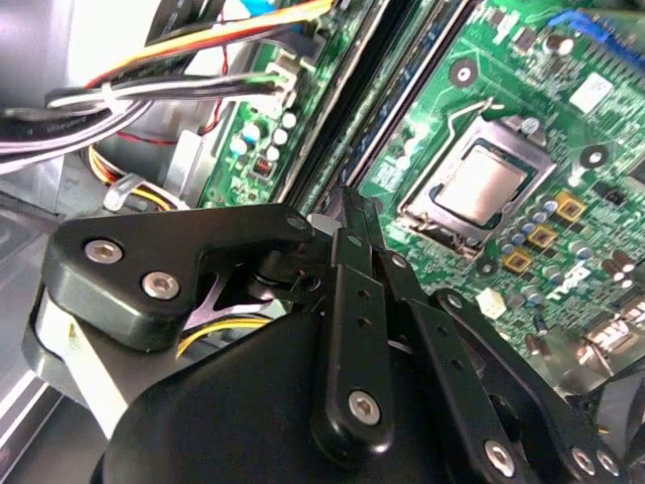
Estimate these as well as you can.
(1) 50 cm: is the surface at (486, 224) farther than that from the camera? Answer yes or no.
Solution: no
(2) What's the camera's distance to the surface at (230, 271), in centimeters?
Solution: ~10.6 cm
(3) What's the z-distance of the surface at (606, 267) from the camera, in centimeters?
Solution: ~21.2 cm
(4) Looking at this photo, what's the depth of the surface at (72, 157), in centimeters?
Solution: ~16.4 cm
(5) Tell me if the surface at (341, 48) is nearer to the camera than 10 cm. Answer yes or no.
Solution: no
